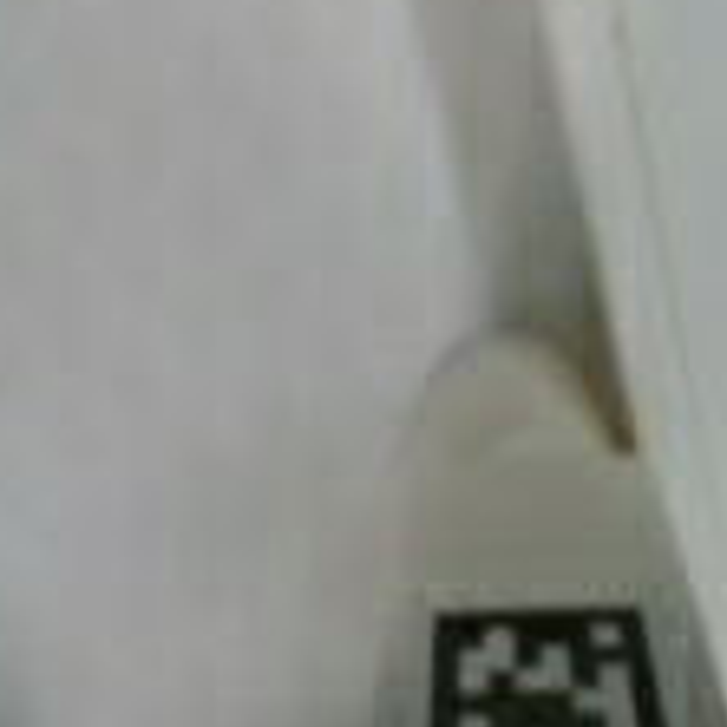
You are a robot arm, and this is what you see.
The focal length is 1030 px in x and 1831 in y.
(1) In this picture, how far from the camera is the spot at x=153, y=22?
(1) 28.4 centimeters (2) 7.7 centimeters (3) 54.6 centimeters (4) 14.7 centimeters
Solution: (4) 14.7 centimeters
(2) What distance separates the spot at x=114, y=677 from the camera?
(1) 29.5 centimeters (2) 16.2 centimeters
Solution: (2) 16.2 centimeters
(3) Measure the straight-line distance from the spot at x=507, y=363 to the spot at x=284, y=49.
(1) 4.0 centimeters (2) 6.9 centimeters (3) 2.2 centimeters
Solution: (1) 4.0 centimeters
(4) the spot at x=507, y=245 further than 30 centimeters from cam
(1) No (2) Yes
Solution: (1) No
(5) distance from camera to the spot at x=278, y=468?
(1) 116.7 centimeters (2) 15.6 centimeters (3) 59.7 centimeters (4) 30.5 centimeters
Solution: (2) 15.6 centimeters
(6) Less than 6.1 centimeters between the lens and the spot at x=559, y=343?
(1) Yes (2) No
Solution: (2) No
